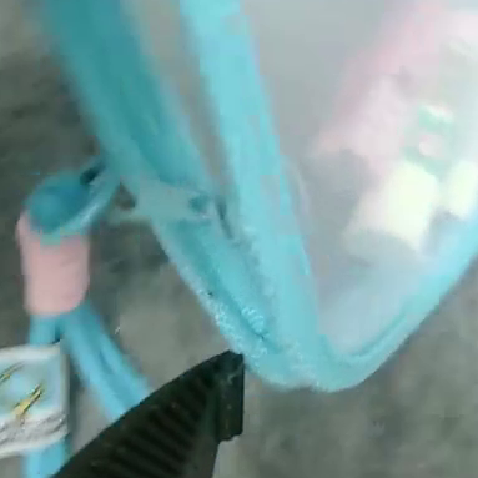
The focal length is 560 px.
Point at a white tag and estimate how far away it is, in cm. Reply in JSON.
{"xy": [9, 392], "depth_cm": 16.3}
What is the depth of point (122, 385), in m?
0.171
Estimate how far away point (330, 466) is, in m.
0.194
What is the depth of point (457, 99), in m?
0.221
